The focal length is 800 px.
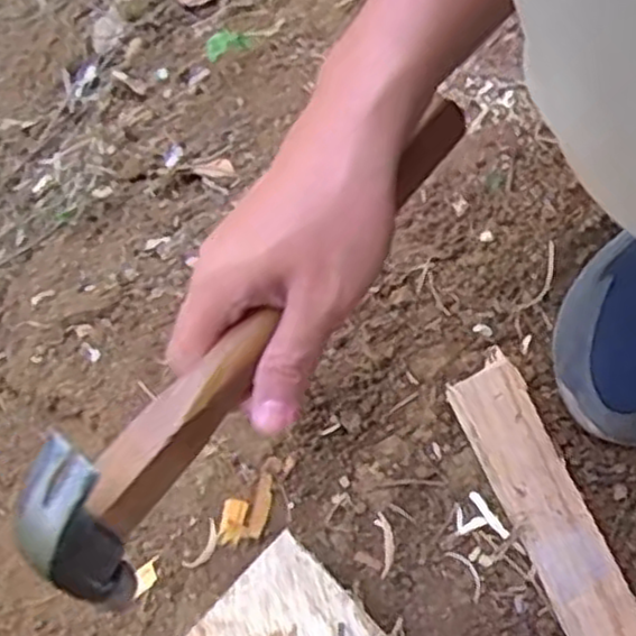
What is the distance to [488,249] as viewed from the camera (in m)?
0.508

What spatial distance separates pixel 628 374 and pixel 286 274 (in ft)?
0.680

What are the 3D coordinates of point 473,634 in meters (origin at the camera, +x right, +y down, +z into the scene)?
(0.083, 0.168, 0.423)

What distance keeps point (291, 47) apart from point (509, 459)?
442mm

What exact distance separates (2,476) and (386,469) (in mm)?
339

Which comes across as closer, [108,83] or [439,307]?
[439,307]

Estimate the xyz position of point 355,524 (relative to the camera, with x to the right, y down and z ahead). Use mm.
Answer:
(21, 116, 448)

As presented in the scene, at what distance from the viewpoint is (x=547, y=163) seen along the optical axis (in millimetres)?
534

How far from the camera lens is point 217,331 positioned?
341mm

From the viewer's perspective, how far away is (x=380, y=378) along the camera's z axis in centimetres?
49.3

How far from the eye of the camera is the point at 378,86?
31.9cm

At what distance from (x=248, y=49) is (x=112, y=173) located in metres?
0.167

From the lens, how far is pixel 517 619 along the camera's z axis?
1.386 feet

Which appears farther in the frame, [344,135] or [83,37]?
[83,37]

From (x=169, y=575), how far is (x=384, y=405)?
164 mm

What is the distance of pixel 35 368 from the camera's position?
65.5 centimetres

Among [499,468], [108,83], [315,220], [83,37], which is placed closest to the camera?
[315,220]

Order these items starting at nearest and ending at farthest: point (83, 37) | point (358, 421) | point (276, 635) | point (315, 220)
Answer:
point (315, 220), point (276, 635), point (358, 421), point (83, 37)

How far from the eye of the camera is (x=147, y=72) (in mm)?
897

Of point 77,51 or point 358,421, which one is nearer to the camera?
point 358,421

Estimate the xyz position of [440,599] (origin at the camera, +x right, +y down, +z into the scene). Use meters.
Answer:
(0.066, 0.152, 0.430)

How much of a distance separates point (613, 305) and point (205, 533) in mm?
268

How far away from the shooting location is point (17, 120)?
107.8cm
